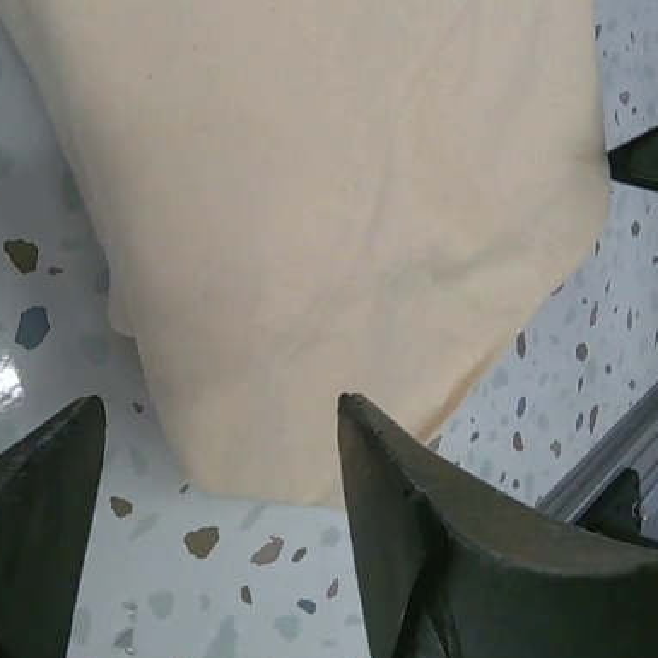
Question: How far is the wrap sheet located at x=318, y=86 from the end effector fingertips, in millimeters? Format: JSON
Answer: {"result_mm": 127}

